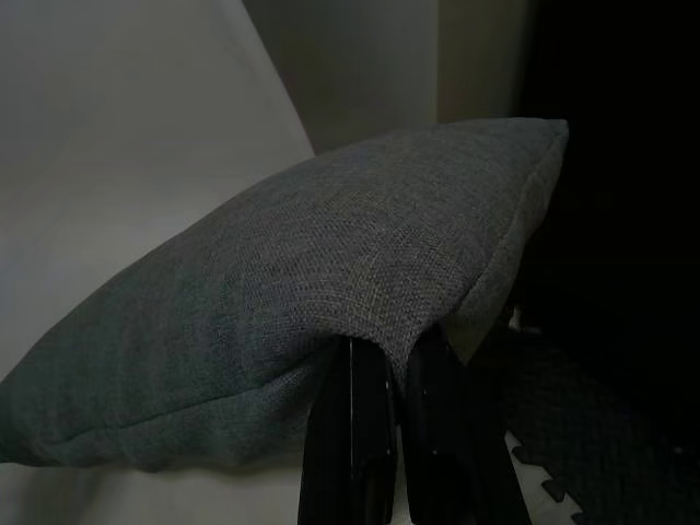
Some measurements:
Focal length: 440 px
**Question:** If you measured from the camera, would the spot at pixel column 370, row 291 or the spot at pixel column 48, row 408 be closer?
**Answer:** spot at pixel column 370, row 291

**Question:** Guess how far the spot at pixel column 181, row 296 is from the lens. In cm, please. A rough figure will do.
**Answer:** 15

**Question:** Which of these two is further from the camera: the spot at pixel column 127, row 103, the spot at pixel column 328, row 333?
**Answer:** spot at pixel column 127, row 103

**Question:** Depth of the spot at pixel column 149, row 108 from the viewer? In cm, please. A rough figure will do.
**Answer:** 47

